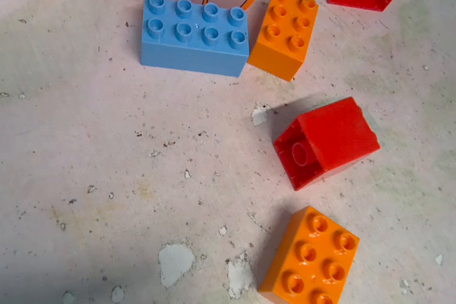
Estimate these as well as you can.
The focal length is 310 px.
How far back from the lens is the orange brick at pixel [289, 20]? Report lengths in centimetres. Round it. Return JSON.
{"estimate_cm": 20}
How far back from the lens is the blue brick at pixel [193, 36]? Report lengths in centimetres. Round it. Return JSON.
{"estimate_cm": 18}
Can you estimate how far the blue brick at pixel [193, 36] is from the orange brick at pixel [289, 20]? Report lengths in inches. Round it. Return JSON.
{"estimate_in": 3}
